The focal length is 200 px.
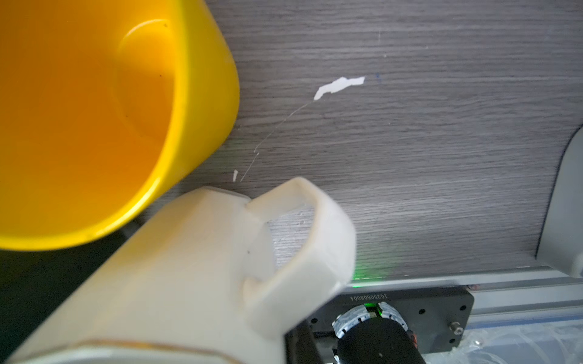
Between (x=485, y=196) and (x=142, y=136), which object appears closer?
(x=142, y=136)

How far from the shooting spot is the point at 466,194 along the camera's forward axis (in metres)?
0.165

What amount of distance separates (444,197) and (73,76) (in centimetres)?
25.0

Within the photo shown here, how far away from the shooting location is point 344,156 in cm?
14.9

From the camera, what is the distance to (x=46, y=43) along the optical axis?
0.085 m

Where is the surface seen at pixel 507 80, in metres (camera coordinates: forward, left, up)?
(0.139, -0.157, 0.067)

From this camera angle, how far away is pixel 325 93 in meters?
0.135

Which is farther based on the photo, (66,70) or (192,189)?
(192,189)

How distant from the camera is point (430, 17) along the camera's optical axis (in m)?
0.125

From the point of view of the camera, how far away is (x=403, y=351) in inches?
5.65

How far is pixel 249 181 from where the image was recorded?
150 millimetres

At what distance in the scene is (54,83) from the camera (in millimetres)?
90

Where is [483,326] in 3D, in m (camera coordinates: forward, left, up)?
(0.198, -0.200, -0.129)

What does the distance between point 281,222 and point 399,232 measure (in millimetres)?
102

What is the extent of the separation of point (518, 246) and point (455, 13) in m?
0.196

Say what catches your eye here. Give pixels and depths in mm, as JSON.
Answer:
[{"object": "white flake", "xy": [339, 85], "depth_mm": 134}]

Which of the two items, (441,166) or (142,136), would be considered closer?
(142,136)
